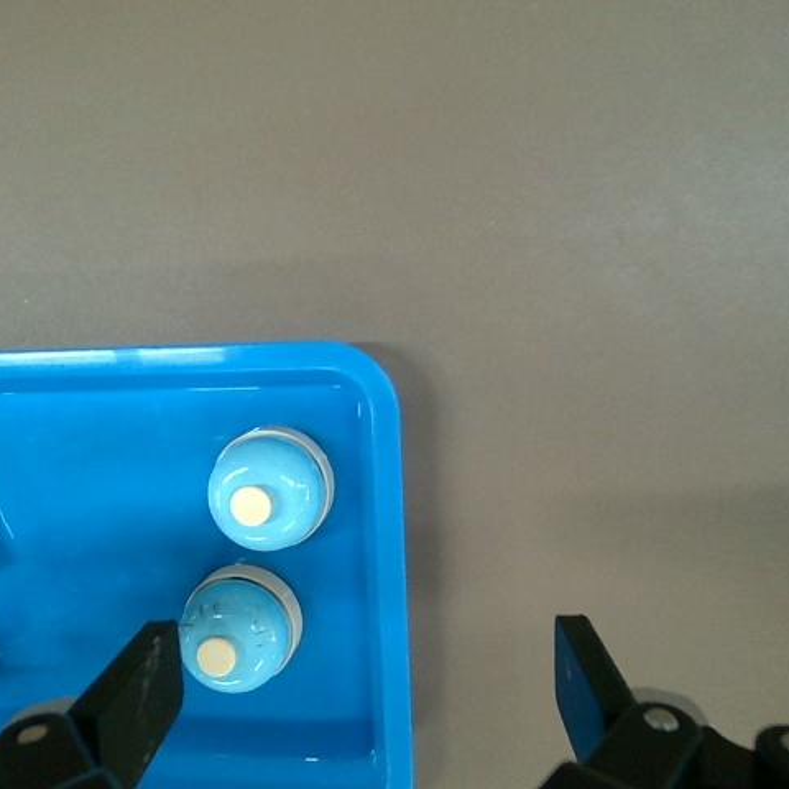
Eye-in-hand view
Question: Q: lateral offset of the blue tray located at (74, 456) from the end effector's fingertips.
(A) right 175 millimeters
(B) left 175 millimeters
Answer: B

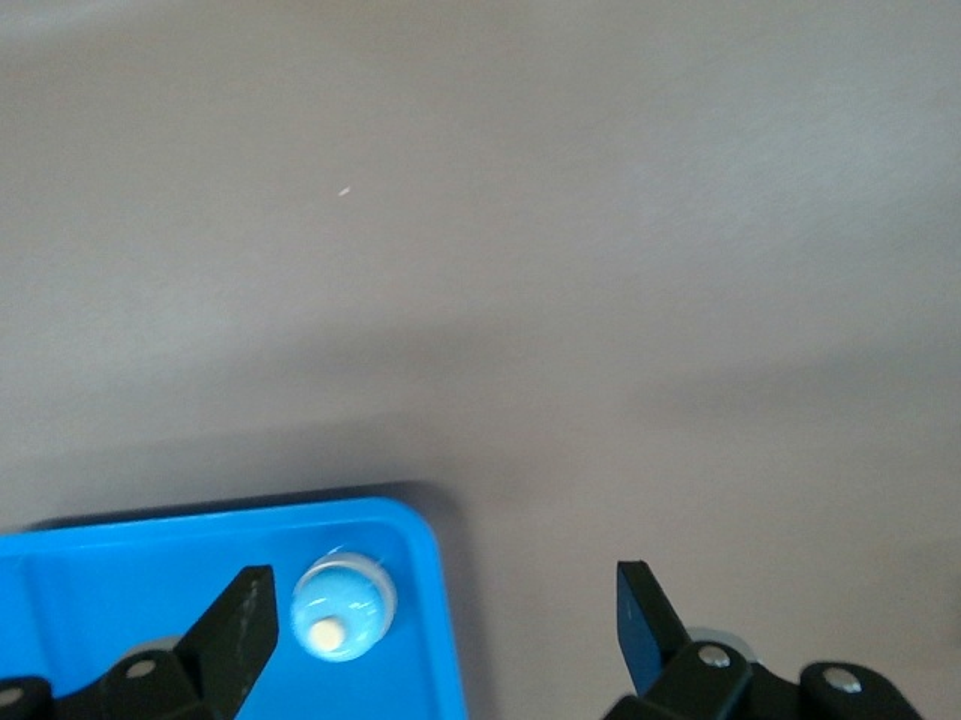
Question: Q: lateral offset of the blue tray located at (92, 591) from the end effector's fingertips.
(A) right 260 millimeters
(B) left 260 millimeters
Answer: B

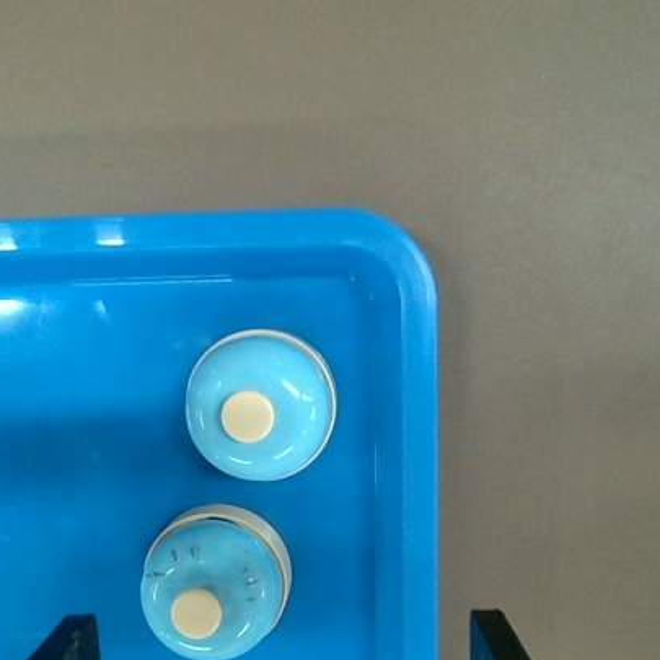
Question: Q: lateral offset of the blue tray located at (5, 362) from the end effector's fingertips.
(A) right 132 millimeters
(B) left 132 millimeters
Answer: B

